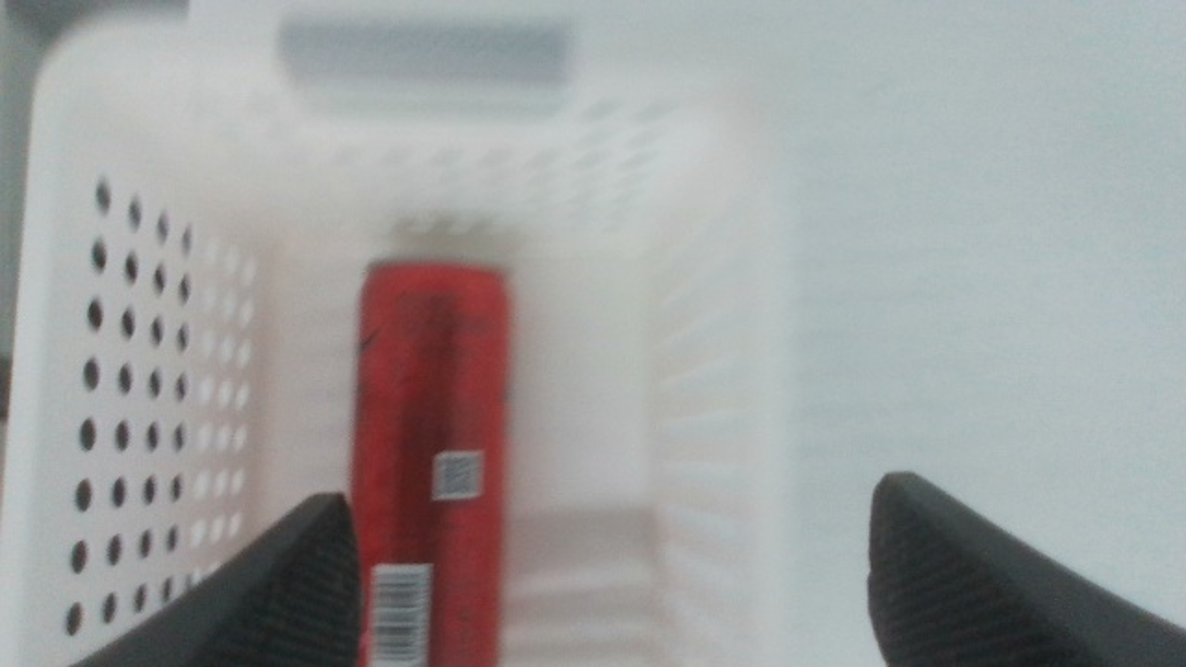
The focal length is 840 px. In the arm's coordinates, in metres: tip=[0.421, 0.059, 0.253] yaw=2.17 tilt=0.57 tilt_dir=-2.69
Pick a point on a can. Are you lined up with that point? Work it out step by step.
Can: pixel (432, 464)
Going straight down, the gripper lands at: (563, 522)
Gap right in the picture: about -0.042 m
Gap up in the picture: about 0.020 m
Picture right, in the arm's axes = (cos(yaw), sin(yaw)) = (cos(2.17), sin(2.17)) = (-0.564, 0.826)
Picture up, in the arm's axes = (-sin(yaw), cos(yaw)) = (-0.826, -0.564)
Move = gap right * picture right + gap up * picture up = -0.042 * (-0.564, 0.826) + 0.020 * (-0.826, -0.564) = (0.007, -0.046) m
Goal = tip + move = (0.421, 0.059) + (0.007, -0.046) = (0.428, 0.013) m
Distance to move = sqrt(0.007^2 + (-0.046)^2) = 0.047 m
Lined up (within 0.02 m)? 0.047 >= 0.02, so no
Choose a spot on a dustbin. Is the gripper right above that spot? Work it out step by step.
Dustbin: pixel (149, 369)
Going straight down, the gripper lands at: (563, 522)
Gap right in the picture: about -0.123 m
Gap up in the picture: about 0.049 m
Picture right, in the arm's axes = (cos(yaw), sin(yaw)) = (cos(2.17), sin(2.17)) = (-0.564, 0.826)
Picture up, in the arm's axes = (-sin(yaw), cos(yaw)) = (-0.826, -0.564)
Move = gap right * picture right + gap up * picture up = -0.123 * (-0.564, 0.826) + 0.049 * (-0.826, -0.564) = (0.029, -0.129) m
Goal = tip + move = (0.421, 0.059) + (0.029, -0.129) = (0.450, -0.070) m
Distance to move = sqrt(0.029^2 + (-0.129)^2) = 0.132 m
Lined up (within 0.02 m)? 0.132 >= 0.02, so no
